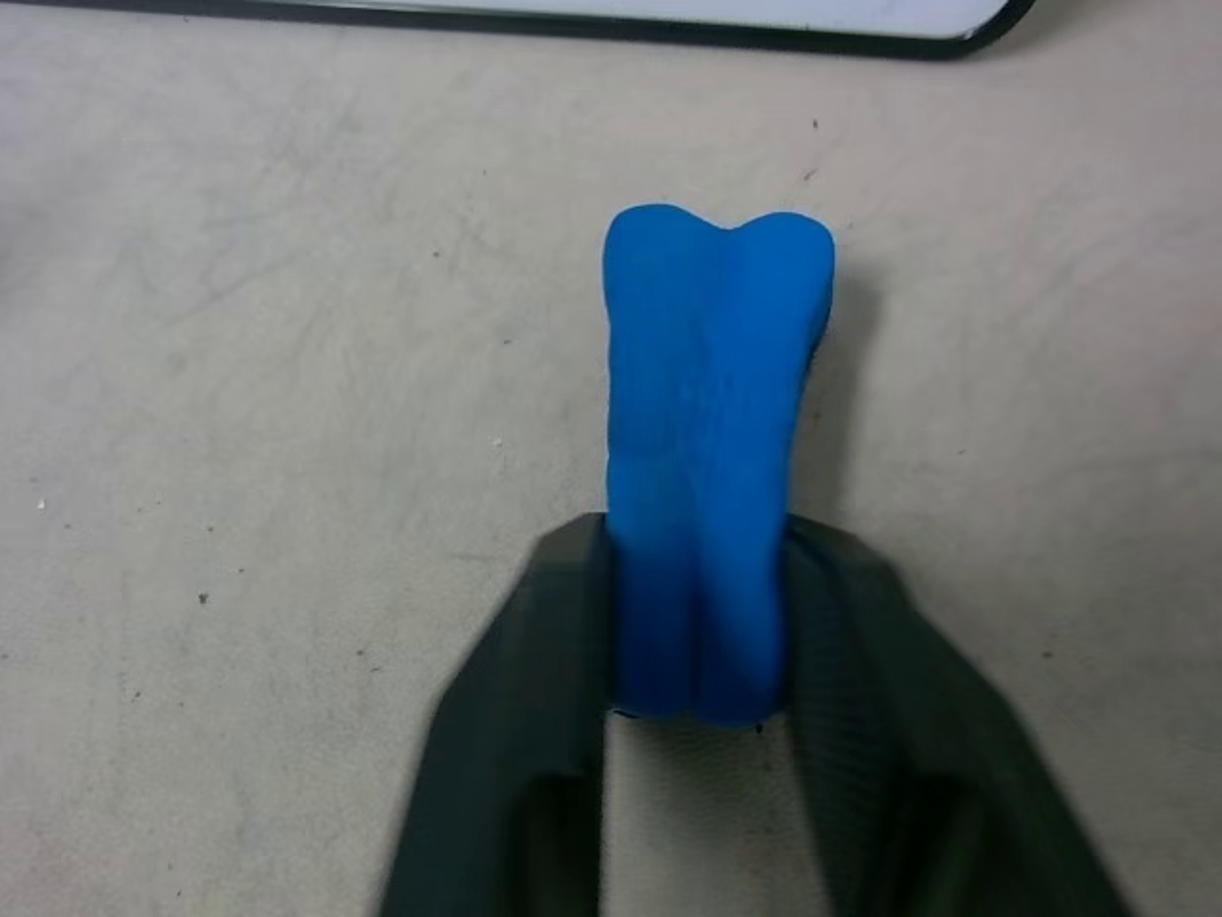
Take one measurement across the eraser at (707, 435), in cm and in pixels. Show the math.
Physical span: about 6.4 cm
Endpoints: (690, 711), (720, 229)
Span in pixels = sqrt((720 - 690)^2 + (711 - 229)^2) = 483 px
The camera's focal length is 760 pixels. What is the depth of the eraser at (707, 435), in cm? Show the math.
Depth = focal length * physical span / span in pixels = 760 * 6.4 / 483 = 10.1 cm
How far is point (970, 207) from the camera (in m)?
0.129
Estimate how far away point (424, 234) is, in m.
0.137
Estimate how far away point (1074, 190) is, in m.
0.129
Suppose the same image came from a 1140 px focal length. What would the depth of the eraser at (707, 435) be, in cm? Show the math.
Depth = focal length * physical span / span in pixels = 1140 * 6.4 / 483 = 15.1 cm
